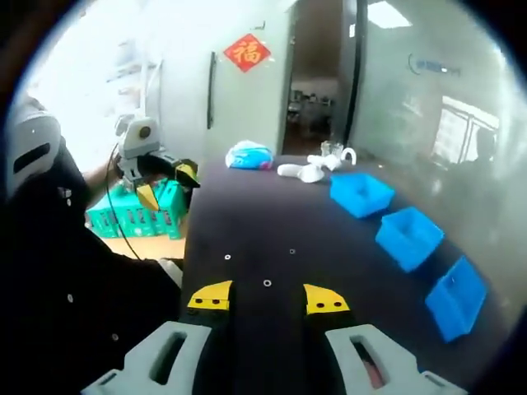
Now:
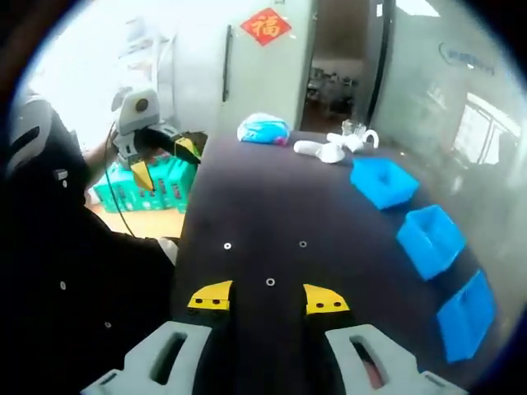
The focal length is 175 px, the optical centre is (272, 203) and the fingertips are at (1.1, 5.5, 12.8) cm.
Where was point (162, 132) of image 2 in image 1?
[163, 158]
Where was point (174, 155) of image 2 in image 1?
[175, 180]
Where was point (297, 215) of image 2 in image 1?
[285, 228]
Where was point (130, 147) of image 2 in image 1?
[134, 171]
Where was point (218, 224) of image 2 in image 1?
[216, 236]
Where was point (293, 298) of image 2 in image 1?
[292, 298]
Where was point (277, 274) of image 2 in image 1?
[274, 275]
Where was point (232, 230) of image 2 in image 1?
[229, 242]
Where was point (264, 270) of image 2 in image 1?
[261, 272]
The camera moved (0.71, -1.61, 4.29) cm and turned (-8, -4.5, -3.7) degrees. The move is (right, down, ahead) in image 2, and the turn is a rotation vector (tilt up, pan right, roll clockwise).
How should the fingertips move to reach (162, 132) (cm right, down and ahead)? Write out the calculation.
In image 1: (163, 158)
Lens distortion: too large to triangulate
Depth by eye ≈ 22.1 cm
Right of the camera ≈ -17.4 cm
Down from the camera ≈ -11.3 cm
Offset = (right, down, depth) - fingertips = (-17.4, -11.3, 22.1) - (1.1, 5.5, 12.8) = (-18.5, -16.8, 9.3) cm
Between the fingers? no
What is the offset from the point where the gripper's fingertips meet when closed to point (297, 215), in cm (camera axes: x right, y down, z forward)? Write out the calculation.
In image 1: (285, 228)
Lens distortion: small
Corrected for the turn = (285, 228) rotated by (8, 4.5, 3.7) degrees = (298, 205)
Parallax in y = 205 - 215 = -10 px
Pixels from centre = 205 - 203 = 2 px
Depth = (focal length × move down - pixels from centre × move ahead) / parallax = (175 × (-1.61) - 2 × 4.29) / (-10) = (-281.75 - 8.58) / (-10) = -290.33 / (-10) = 29.0 cm
Right of the camera = (x - centre x) × depth / focal length = (297 - 272) × 29.0 / 175 = 4.1 cm
Down from the camera = (y - centre y) × depth / focal length = (215 - 203) × 29.0 / 175 = 2.0 cm
Offset = (right, down, depth) - fingertips = (4.1, 2.0, 29.0) - (1.1, 5.5, 12.8) = (3.0, -3.5, 16.2) cm
Between the fingers? no
